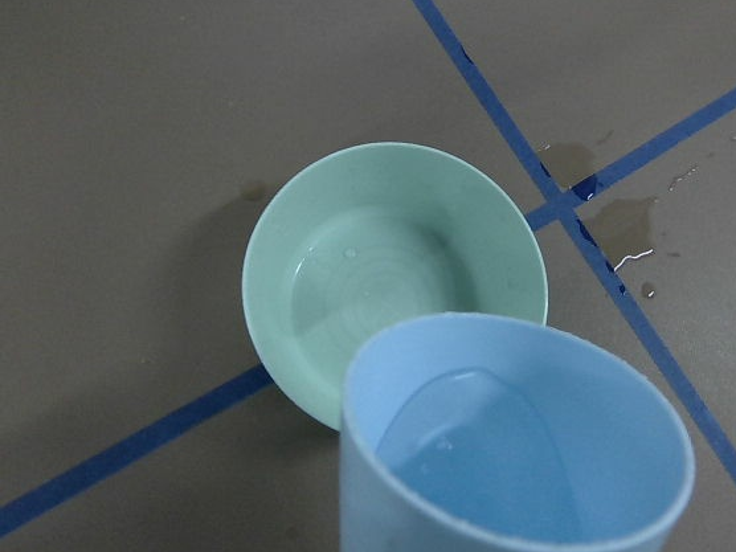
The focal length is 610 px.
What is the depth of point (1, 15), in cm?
28.2
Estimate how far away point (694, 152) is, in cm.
33.5
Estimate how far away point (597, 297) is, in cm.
30.1
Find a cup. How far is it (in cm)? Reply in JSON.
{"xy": [463, 505], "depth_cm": 15.3}
